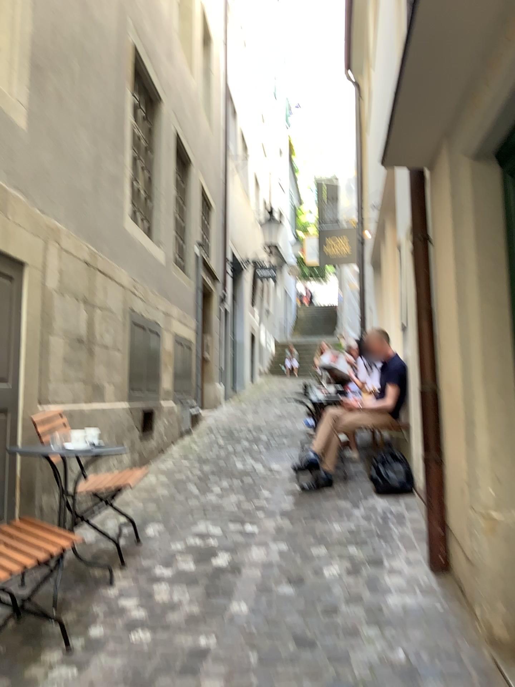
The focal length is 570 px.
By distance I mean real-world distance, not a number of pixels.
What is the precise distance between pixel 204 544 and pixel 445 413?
69.0 inches

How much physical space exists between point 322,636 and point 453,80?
2.43m

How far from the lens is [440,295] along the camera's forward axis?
3.09 m

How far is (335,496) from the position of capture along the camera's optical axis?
15.5 ft

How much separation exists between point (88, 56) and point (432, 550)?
4118mm

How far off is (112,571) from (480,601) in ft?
6.30

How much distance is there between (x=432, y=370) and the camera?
3223mm

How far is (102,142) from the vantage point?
15.1 feet

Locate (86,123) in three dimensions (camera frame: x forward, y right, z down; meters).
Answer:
(4.28, -1.29, -1.63)

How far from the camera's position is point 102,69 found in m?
4.55

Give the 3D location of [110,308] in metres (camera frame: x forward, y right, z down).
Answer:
(4.81, -1.25, -0.28)

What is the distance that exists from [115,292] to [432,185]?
2856 mm

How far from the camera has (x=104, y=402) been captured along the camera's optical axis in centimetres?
467

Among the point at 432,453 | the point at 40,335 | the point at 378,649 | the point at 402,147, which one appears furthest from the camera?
the point at 40,335

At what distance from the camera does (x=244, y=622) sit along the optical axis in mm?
2668

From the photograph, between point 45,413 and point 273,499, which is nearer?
point 45,413

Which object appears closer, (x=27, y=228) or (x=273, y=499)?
(x=27, y=228)

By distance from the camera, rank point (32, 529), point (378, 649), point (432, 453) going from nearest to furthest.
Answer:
1. point (378, 649)
2. point (32, 529)
3. point (432, 453)

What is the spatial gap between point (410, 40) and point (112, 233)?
331 cm

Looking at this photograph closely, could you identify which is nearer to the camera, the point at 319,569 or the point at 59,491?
the point at 59,491

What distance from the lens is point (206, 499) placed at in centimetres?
474

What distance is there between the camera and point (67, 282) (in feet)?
13.0

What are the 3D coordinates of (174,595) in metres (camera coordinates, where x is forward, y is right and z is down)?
(2.94, -0.43, 1.31)
